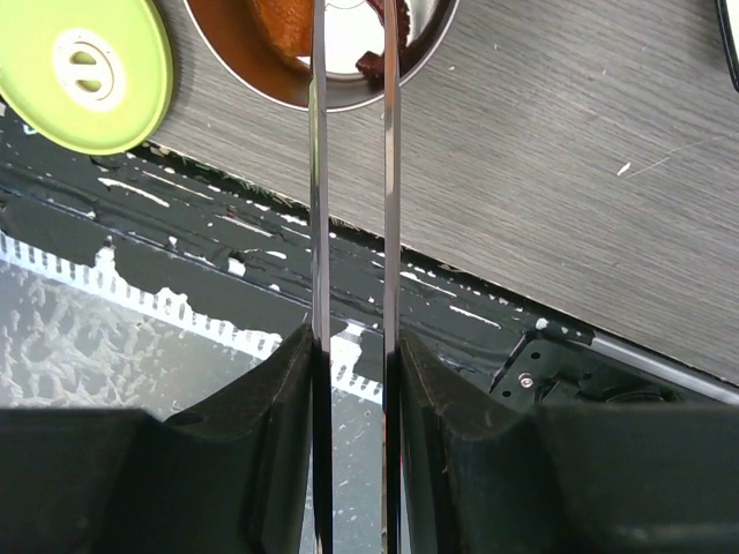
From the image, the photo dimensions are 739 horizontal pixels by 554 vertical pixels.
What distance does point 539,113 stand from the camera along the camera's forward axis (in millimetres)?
243

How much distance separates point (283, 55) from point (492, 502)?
0.238 metres

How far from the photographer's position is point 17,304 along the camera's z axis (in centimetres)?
36.9

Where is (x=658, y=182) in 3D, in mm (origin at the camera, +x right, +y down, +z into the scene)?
(166, -56, 252)

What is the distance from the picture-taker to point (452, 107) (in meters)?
0.248

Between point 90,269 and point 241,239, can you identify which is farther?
point 90,269

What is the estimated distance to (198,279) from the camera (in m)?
0.330

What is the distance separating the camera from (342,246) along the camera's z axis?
30.1 cm

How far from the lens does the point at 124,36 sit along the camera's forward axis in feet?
0.798

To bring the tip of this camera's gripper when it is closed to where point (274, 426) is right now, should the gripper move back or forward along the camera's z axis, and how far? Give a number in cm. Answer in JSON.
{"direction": "back", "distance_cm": 7.9}

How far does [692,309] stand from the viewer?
0.942 feet

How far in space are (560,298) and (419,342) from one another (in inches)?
8.05

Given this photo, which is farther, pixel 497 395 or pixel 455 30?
pixel 497 395

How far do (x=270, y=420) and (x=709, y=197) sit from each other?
0.932 ft

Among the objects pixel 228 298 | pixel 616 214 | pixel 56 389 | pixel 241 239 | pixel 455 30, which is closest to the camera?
pixel 455 30

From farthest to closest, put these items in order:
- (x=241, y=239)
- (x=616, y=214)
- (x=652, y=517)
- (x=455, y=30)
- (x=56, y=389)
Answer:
(x=56, y=389), (x=241, y=239), (x=616, y=214), (x=455, y=30), (x=652, y=517)

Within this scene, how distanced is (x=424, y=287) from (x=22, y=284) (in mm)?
316

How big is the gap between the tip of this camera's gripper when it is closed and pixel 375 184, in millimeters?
149

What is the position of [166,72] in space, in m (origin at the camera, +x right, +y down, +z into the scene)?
(-0.107, -0.115, 0.245)

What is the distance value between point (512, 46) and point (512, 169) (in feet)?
0.209

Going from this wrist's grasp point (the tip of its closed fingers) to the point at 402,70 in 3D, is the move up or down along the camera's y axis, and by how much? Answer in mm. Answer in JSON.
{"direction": "up", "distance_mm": 119}

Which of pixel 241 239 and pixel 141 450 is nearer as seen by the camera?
pixel 141 450

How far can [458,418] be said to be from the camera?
2.96 inches

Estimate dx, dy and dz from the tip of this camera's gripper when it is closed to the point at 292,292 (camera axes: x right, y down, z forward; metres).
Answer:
(-0.048, -0.010, 0.175)

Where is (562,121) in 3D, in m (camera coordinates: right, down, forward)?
(0.108, -0.087, 0.243)

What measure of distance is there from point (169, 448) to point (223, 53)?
0.638ft

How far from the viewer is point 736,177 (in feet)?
0.802
